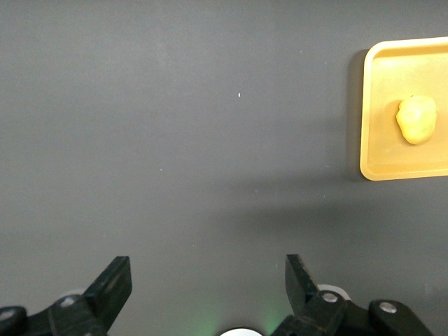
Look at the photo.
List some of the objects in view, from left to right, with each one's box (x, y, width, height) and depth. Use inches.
- yellow tray: [360, 37, 88, 144]; 20.7 in
- yellow bell pepper: [396, 96, 41, 49]; 19.6 in

